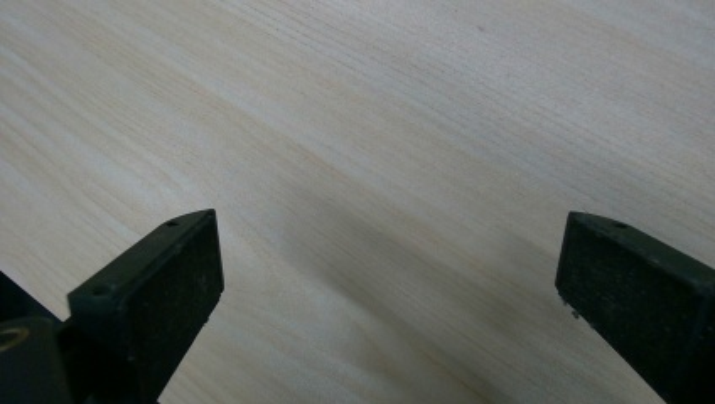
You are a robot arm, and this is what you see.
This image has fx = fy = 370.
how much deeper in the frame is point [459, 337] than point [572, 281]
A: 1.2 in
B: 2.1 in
A
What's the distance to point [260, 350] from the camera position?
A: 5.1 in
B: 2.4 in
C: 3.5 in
A
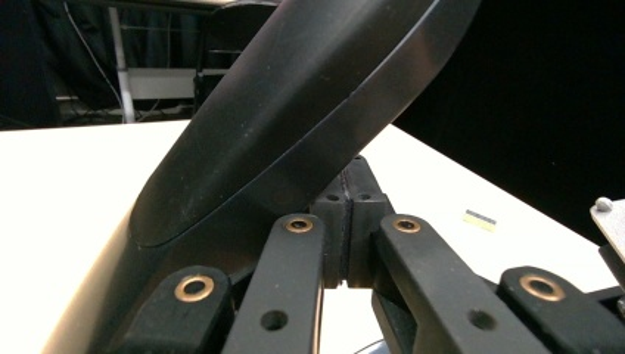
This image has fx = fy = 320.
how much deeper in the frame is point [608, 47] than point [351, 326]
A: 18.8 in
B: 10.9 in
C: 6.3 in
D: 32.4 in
A
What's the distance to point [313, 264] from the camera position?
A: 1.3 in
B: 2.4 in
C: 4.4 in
B
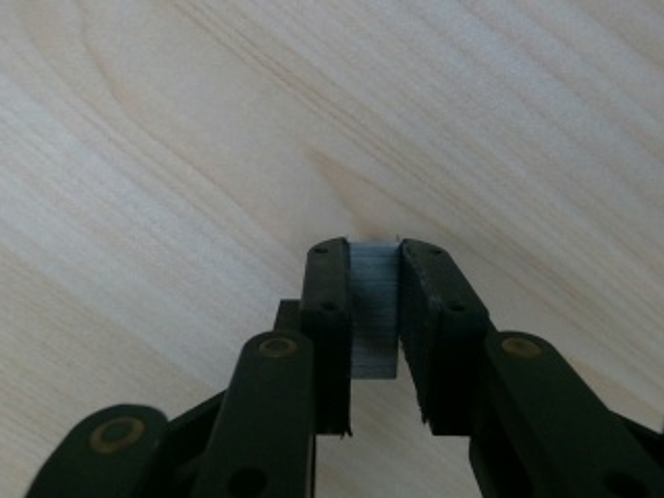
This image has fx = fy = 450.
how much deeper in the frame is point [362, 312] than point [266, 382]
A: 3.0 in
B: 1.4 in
B
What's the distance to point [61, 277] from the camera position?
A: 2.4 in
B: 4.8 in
B
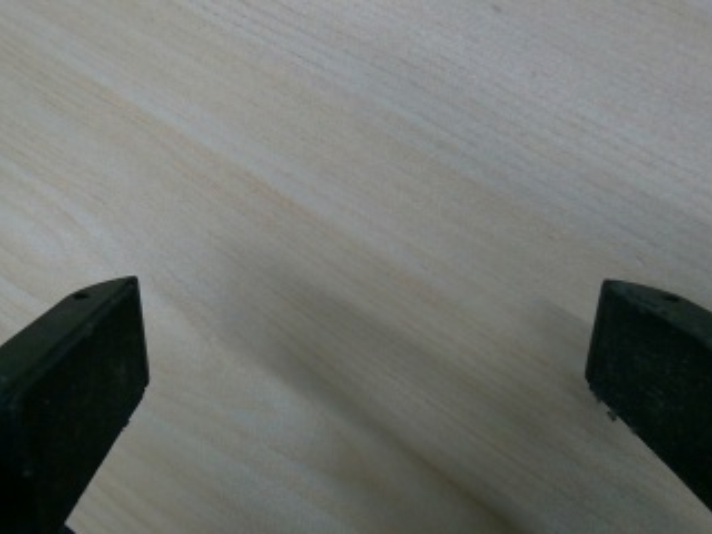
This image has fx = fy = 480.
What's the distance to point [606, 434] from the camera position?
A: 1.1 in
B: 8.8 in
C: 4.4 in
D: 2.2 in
C
